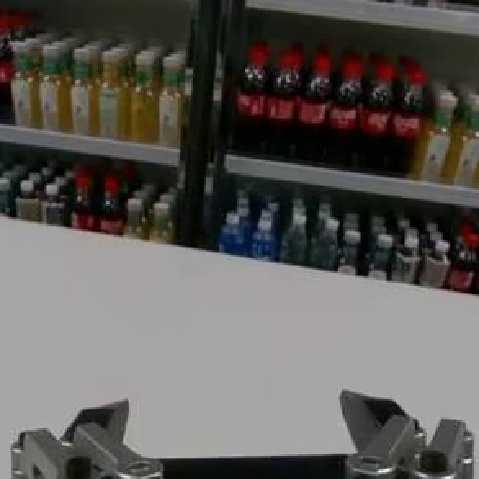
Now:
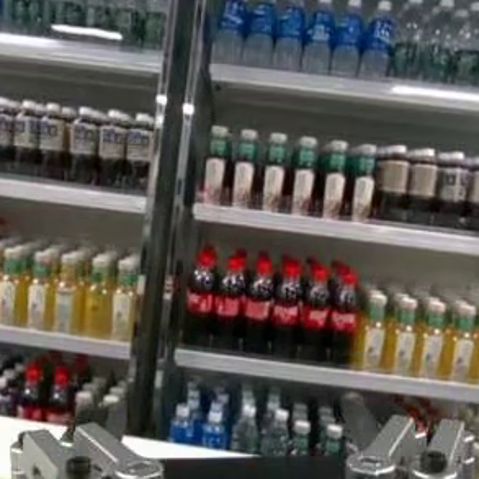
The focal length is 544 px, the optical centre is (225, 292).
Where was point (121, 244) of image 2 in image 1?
[166, 38]
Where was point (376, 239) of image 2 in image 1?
[452, 29]
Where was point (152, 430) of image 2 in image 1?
[203, 237]
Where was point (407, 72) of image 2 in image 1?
out of view
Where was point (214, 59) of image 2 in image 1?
out of view
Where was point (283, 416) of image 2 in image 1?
[334, 225]
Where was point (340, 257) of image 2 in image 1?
[409, 51]
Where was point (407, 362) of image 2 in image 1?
[471, 171]
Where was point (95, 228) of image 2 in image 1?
[138, 19]
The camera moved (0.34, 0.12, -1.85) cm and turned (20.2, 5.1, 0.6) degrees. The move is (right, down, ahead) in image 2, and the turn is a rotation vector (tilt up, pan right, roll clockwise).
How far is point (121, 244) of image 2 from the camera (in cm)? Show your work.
Match in image 1: (166, 38)
Lens distortion: small
Corrected for the turn = (166, 38) rotated by (-20.2, -5.1, -0.6) degrees = (122, 245)
Shift in x = 122 - 121 = 1 px, too small to triangulate
Estimated depth ≈ 162.0 cm
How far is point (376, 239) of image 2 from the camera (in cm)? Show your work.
Match in image 1: (452, 29)
Lens distortion: small
Corrected for the turn = (452, 29) rotated by (-20.2, -5.1, -0.6) degrees = (377, 241)
Shift in y = 241 - 239 = 2 px, too small to triangulate
Estimated depth ≈ 127.5 cm
